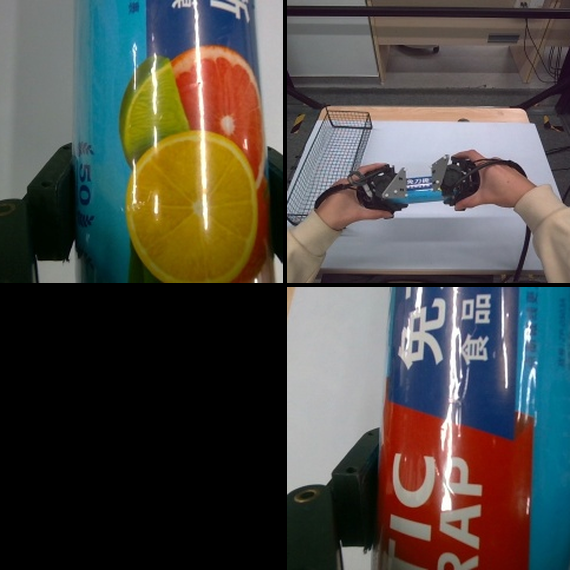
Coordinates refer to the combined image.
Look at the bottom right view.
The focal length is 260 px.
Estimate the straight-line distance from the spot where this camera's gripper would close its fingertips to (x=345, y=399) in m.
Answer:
0.23

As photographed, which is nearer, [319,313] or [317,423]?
[317,423]

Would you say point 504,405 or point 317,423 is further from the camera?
point 317,423

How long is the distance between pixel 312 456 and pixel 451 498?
29.1 cm

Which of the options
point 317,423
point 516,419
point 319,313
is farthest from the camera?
point 319,313

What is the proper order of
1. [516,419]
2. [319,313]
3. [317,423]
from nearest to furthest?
[516,419], [317,423], [319,313]

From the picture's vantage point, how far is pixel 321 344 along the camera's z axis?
1.141 feet

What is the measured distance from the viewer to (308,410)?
0.33m

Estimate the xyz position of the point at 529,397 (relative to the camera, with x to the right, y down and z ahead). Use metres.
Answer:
(0.025, -0.008, 0.061)

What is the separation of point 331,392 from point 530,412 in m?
0.30

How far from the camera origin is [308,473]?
31.1cm

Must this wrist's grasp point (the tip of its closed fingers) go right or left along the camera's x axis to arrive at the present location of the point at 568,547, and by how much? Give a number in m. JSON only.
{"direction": "right", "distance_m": 0.019}

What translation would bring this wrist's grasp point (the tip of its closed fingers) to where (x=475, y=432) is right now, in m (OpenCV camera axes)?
(-0.005, -0.006, -0.051)

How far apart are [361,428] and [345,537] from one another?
22.0cm

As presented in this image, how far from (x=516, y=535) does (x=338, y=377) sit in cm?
30.6

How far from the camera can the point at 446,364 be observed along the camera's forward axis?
0.07 m

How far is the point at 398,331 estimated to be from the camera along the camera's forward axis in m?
0.07

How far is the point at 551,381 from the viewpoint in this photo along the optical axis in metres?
0.06

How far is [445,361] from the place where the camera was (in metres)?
0.07

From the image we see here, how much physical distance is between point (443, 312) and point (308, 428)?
11.93 inches

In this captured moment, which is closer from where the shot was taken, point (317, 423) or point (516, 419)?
point (516, 419)

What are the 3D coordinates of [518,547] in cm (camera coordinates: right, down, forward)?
(2.1, 2.8, 5.9)

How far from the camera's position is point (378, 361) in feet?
0.98

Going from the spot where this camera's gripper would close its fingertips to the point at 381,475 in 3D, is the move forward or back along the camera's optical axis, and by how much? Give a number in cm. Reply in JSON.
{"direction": "back", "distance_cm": 3.7}

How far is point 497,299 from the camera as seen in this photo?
62mm

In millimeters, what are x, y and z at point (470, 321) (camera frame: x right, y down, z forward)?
(11, -27, 63)
